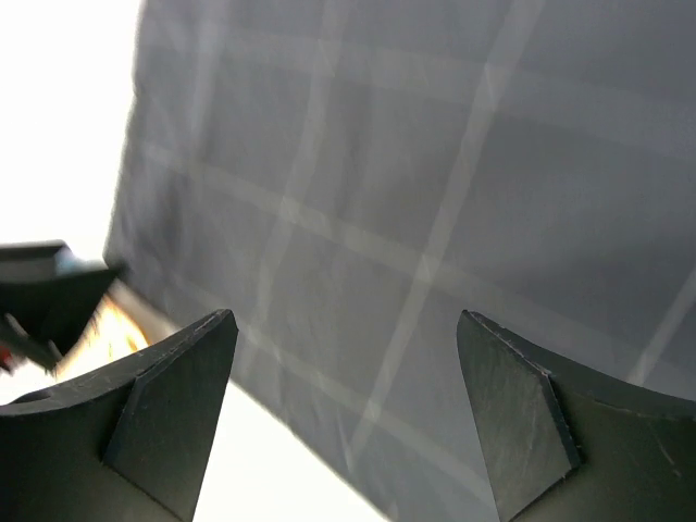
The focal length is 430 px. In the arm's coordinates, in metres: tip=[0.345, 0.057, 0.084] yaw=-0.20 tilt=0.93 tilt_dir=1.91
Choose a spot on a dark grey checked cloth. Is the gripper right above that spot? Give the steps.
Dark grey checked cloth: pixel (353, 171)
Spot straight below the gripper: (434, 288)
Error right in the image ~ -0.047 m
Error up in the image ~ 0.060 m
Image right, in the arm's axes = (cos(yaw), sin(yaw)) = (cos(-0.20), sin(-0.20)) = (0.980, -0.199)
Image up, in the arm's axes = (-sin(yaw), cos(yaw)) = (0.199, 0.980)
Move = error right * image right + error up * image up = -0.047 * (0.980, -0.199) + 0.060 * (0.199, 0.980) = (-0.034, 0.068) m
Target = tip + move = (0.345, 0.057) + (-0.034, 0.068) = (0.311, 0.125) m
Distance to move = sqrt((-0.034)**2 + 0.068**2) = 0.076 m
Lined up (within 0.02 m)? 0.076 >= 0.02, so no
